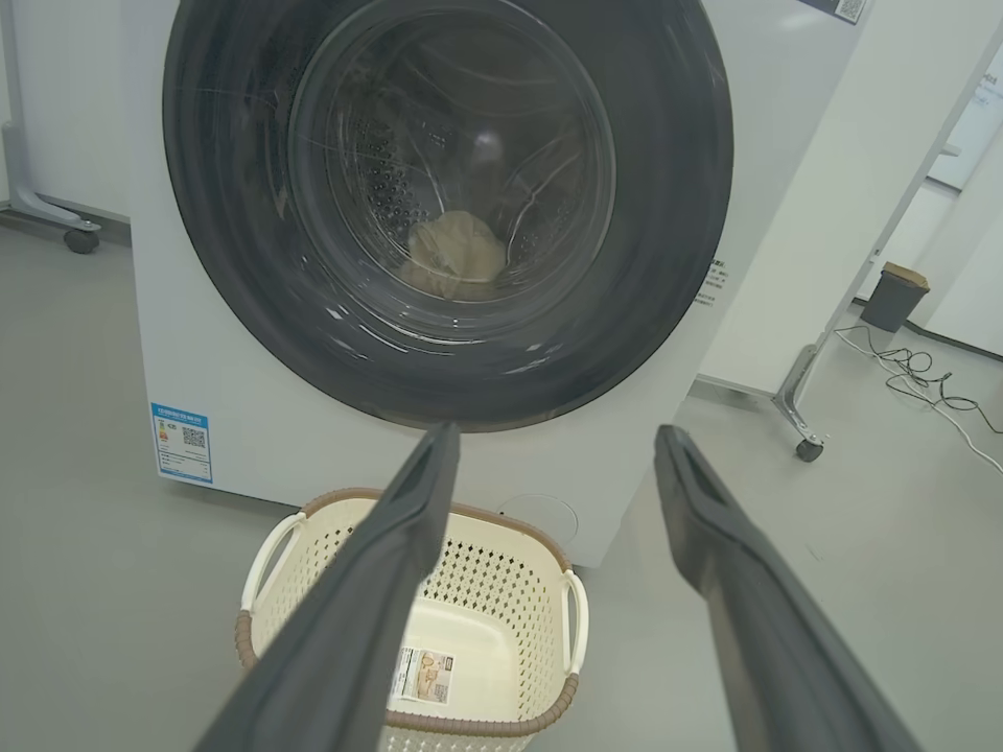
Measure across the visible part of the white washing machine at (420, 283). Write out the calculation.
Physical span ≈ 58.2 cm
Opposite edges: (137, 283), (739, 283)
Apparent span = 739 - 137 = 602 px
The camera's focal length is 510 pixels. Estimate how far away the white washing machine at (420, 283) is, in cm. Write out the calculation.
Depth = focal length * physical span / apparent span = 510 * 58.2 / 602 = 49.3 cm
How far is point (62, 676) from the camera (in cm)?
42.0
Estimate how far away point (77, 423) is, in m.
0.665
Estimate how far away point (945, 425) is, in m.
1.767
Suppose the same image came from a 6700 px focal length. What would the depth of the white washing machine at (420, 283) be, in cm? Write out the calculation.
Depth = focal length * physical span / apparent span = 6700 * 58.2 / 602 = 647.7 cm
